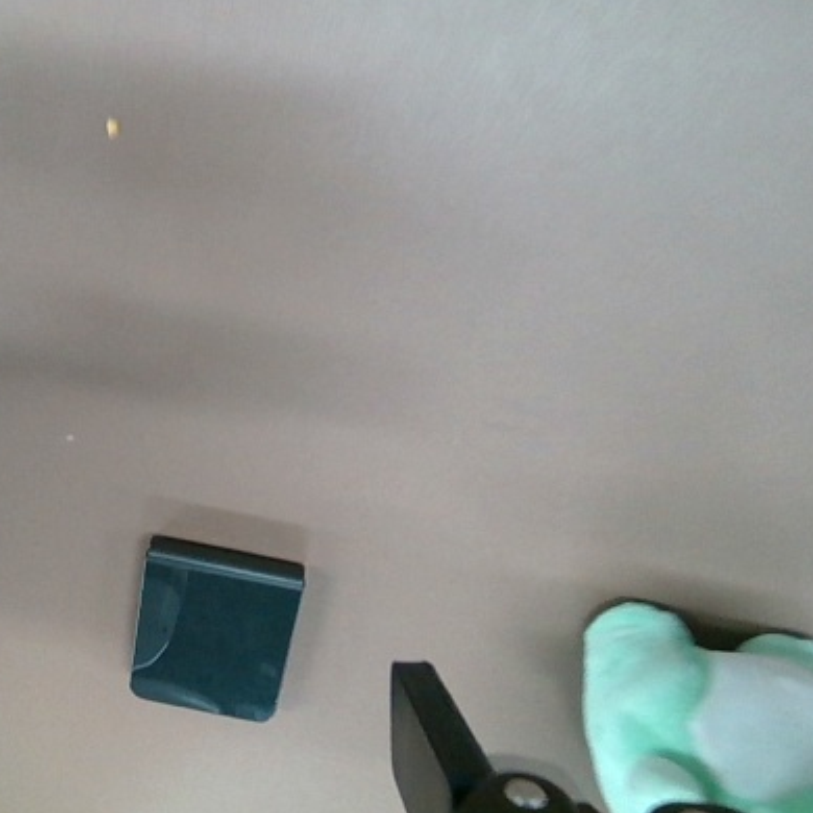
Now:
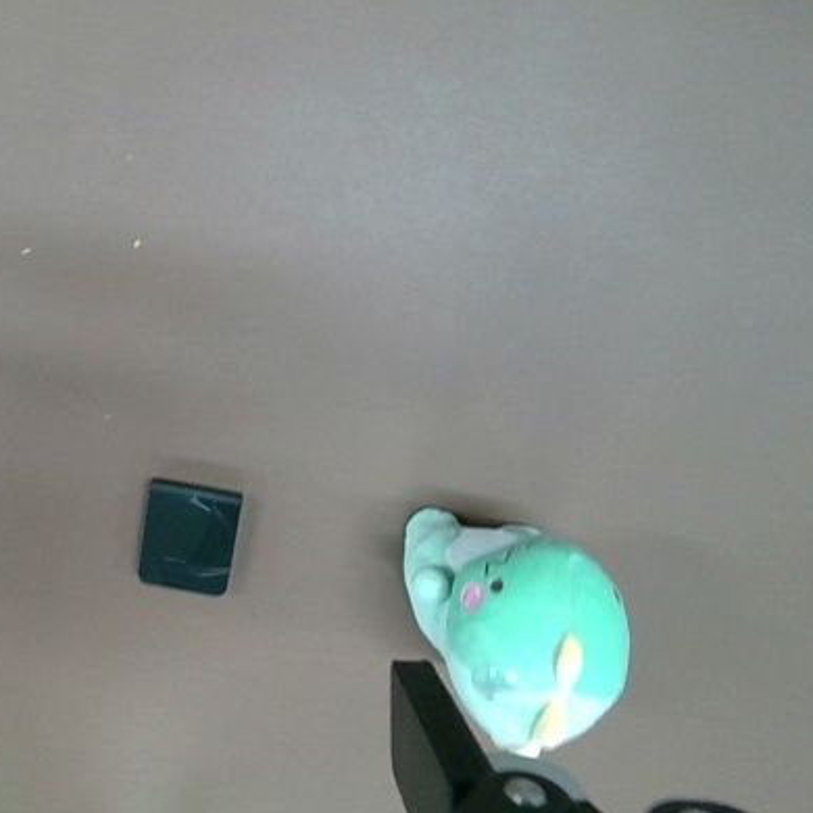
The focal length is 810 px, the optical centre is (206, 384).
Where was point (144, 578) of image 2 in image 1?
[140, 689]
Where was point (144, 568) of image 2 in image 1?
[140, 673]
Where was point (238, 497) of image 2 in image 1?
[297, 569]
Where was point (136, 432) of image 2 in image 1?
[121, 462]
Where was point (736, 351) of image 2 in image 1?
out of view
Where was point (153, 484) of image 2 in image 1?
[152, 545]
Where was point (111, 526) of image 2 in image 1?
[86, 603]
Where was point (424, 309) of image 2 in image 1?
[665, 254]
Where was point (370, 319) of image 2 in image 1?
[554, 273]
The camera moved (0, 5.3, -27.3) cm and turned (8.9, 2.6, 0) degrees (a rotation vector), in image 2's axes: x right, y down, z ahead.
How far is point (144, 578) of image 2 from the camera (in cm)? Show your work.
Same point in image 1: (140, 689)
Lens distortion: small
Without the rotation = (140, 689) rotated by (-8.9, -2.6, 0) degrees = (96, 845)
Disparity in y = 845 - 578 = 267 px
Pixels from centre = 845 - 384 = 461 px
Depth = (focal length * move down - pixels from centre * move ahead) / disparity = (810 * 5.3 - 461 * (-27.3)) / 267 = (4293 - (-12585.3)) / 267 = 16878.3 / 267 = 63.2 cm
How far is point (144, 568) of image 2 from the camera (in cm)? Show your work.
Same point in image 1: (140, 673)
Lens distortion: small
Without the rotation = (140, 673) rotated by (-8.9, -2.6, 0) degrees = (97, 826)
Disparity in y = 826 - 568 = 258 px
Pixels from centre = 826 - 384 = 442 px
Depth = (focal length * move down - pixels from centre * move ahead) / disparity = (810 * 5.3 - 442 * (-27.3)) / 258 = (4293 - (-12066.6)) / 258 = 16359.6 / 258 = 63.4 cm
